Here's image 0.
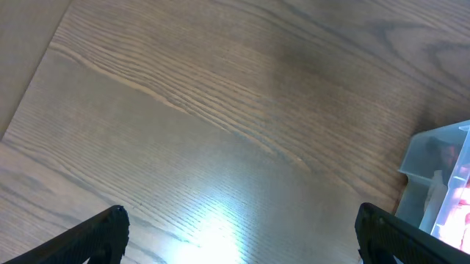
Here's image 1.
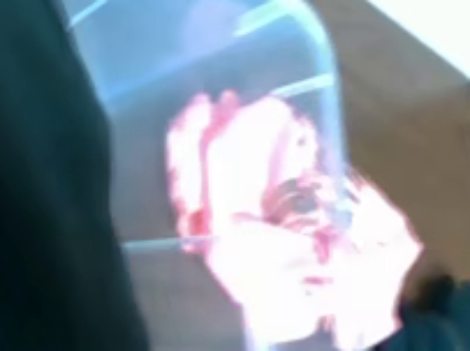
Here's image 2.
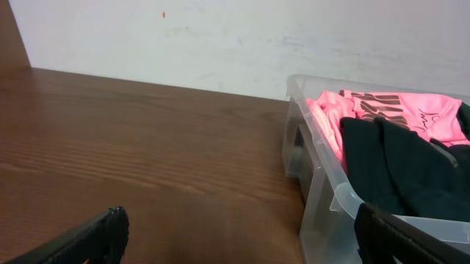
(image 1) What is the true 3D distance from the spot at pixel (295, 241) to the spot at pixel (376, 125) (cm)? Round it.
30
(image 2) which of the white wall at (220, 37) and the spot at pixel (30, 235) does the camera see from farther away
white wall at (220, 37)
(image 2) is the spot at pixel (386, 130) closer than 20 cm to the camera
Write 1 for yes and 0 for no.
0
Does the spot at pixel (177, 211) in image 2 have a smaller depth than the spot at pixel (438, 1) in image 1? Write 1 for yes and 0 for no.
1
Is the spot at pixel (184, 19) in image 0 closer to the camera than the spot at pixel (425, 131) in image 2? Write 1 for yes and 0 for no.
0
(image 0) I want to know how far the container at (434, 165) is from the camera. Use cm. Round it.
29
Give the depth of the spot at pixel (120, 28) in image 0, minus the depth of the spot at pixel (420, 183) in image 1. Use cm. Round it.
-35
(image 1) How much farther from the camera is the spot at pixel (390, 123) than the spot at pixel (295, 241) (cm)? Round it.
30
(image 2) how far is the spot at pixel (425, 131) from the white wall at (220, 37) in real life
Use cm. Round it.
43
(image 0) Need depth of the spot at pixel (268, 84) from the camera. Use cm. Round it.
40
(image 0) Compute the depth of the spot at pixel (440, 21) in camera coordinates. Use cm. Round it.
38
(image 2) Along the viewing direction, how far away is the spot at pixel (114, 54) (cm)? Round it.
59
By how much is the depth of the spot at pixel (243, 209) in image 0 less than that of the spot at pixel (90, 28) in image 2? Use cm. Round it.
18
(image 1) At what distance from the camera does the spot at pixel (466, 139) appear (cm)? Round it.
92
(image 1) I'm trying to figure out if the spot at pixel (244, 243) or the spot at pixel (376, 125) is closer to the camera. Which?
spot at pixel (244, 243)
